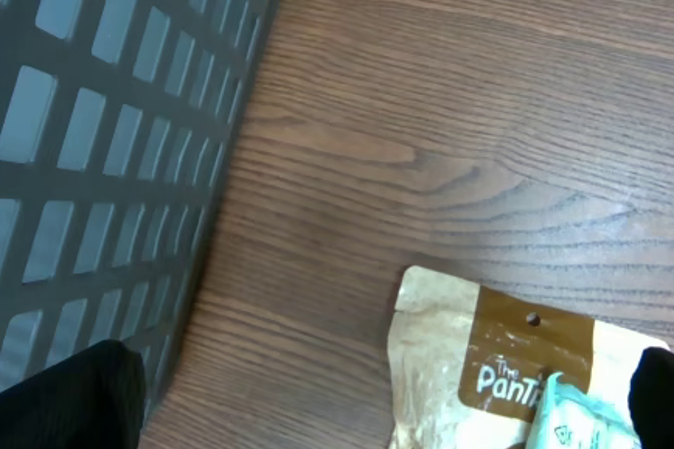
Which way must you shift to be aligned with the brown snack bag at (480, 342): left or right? right
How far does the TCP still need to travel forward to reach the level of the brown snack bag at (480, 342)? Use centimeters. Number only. 13.8
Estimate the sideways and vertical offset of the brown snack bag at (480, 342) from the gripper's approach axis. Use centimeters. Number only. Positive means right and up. 5.4, -11.8
